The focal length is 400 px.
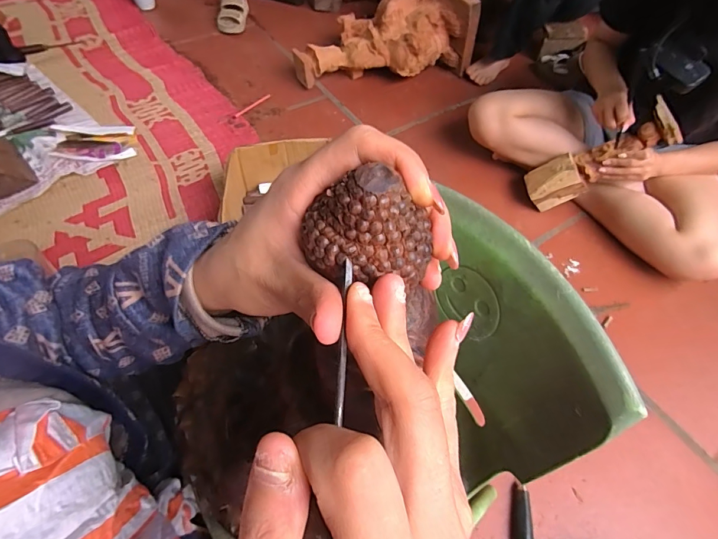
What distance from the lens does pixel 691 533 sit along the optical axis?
61.3cm

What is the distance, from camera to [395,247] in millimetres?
158

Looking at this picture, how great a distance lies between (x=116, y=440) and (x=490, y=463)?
1.162ft

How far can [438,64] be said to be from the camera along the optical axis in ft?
4.149

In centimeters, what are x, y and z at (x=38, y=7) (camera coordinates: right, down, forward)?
(-109.5, -89.4, 136.8)

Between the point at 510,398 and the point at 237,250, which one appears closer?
the point at 237,250

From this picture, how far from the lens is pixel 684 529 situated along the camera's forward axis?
24.22 inches

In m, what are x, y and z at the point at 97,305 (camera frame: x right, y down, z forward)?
(-0.176, 0.024, 0.269)

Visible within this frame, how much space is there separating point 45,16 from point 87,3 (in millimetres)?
139

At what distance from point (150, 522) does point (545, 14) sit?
1401 mm

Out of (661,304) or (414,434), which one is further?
(661,304)

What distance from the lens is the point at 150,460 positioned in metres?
0.412

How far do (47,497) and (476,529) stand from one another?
614 millimetres

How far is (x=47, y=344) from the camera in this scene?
0.270 m

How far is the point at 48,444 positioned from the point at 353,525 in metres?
0.212

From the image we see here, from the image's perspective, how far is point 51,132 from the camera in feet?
3.364

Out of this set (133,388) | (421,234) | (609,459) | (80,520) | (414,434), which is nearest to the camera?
(414,434)

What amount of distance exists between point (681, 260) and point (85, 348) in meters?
0.989

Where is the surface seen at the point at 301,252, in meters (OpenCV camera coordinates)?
(-0.026, -0.008, 0.181)

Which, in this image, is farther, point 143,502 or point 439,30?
point 439,30

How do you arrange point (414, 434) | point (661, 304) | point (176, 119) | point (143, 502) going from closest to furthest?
point (414, 434), point (143, 502), point (661, 304), point (176, 119)

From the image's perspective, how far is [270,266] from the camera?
182 mm

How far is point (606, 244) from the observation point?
93.2cm
